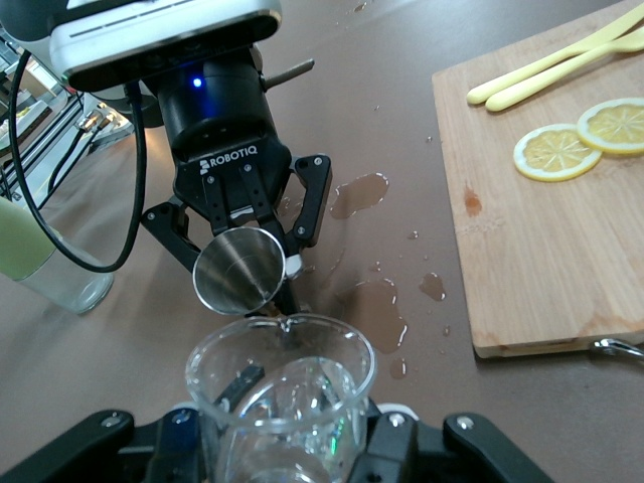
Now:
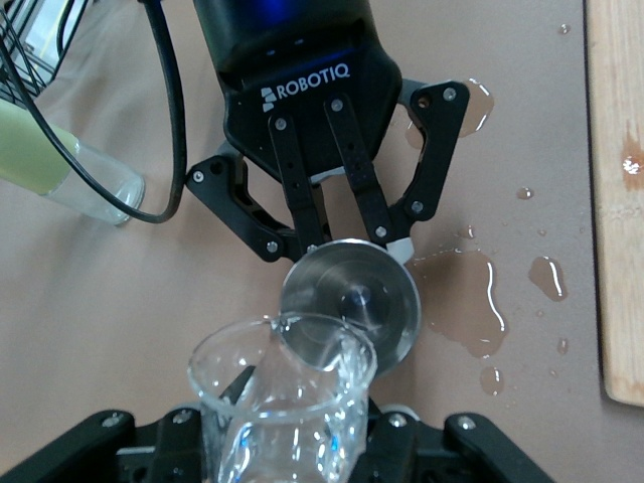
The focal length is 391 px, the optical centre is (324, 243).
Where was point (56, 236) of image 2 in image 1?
[14, 336]
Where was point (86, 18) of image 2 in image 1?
[78, 165]
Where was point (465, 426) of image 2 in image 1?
on the gripper
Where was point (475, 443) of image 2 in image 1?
on the gripper
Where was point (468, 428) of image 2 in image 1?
on the gripper
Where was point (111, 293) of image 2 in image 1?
[64, 374]
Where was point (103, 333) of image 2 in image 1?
[48, 413]
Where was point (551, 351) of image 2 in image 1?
[439, 337]
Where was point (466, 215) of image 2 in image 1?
[373, 256]
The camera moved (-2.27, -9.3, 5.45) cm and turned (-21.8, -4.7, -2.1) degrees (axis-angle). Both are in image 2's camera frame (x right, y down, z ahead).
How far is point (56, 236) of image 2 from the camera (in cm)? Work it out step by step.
In image 1: (14, 336)
Lens distortion: small
Corrected for the turn = (14, 336) rotated by (21.8, 4.7, 2.1) degrees = (66, 174)
Disparity in y = 174 - 236 = -62 px
Pixels from centre = 174 - 243 = -69 px
Depth = (focal length * move down - pixels from centre * move ahead) / disparity = (391 * (-9.3) - (-69) * 5.45) / (-62) = (-3636.3 - (-376.05)) / (-62) = -3260.25 / (-62) = 52.6 cm
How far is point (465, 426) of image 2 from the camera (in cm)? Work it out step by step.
In image 1: it moves with the camera, so can't triangulate
Estimated depth: about 10.8 cm
